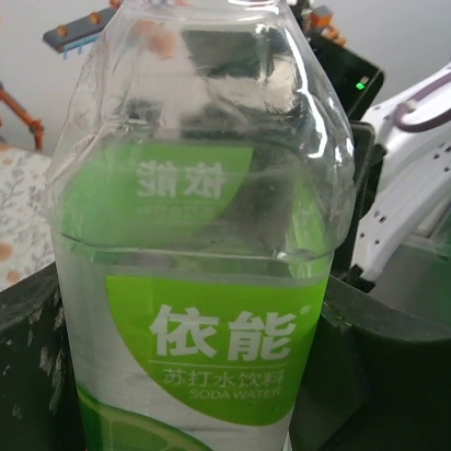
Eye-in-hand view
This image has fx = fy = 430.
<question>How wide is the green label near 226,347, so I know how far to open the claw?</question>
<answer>3.6 cm</answer>
